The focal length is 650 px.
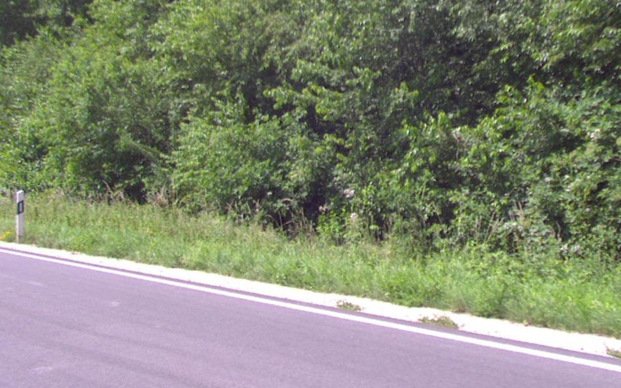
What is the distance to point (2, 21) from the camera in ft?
154

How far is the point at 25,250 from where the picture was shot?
1290cm

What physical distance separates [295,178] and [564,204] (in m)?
5.36

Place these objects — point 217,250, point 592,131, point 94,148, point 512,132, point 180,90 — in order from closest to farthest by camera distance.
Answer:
point 217,250 < point 592,131 < point 512,132 < point 180,90 < point 94,148

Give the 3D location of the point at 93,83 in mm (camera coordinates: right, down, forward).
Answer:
(-6194, -3082, 18848)

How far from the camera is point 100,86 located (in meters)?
18.7

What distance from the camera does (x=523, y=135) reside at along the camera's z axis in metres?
12.4

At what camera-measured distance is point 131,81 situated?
786 inches

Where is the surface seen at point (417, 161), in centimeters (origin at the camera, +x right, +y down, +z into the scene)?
(205, -61, 1228)

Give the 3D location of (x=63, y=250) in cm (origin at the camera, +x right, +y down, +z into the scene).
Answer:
(-478, 106, 1297)

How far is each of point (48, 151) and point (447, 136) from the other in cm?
1794

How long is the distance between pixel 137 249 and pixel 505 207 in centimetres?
645

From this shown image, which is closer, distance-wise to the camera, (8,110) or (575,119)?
(575,119)

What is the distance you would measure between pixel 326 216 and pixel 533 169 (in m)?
4.80

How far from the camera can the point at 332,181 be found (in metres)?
14.3

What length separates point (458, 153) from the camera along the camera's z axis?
12.8 meters

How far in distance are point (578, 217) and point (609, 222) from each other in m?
0.49

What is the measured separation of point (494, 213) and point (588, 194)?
83.7 inches

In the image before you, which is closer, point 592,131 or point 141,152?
point 592,131

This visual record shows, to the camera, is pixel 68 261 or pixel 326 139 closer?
pixel 68 261

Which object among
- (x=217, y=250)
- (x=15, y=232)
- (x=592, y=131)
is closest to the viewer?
(x=217, y=250)

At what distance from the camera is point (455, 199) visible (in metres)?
10.8

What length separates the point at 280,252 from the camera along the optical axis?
10.6 m
